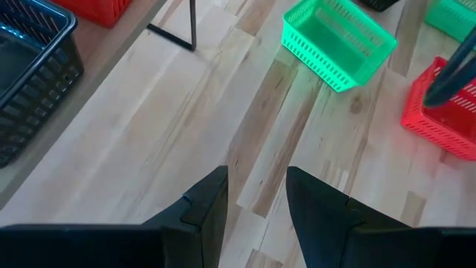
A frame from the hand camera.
Does dragging the bright green basket at pixel (x=336, y=39) rightward take it away from the middle of the image?
Options: yes | no
yes
In photo terms, if a rope tied to the bright green basket at pixel (x=336, y=39) is pulled leftwards, does the bright green basket at pixel (x=336, y=39) move toward the centre or away from the centre?
Options: toward the centre | away from the centre
toward the centre
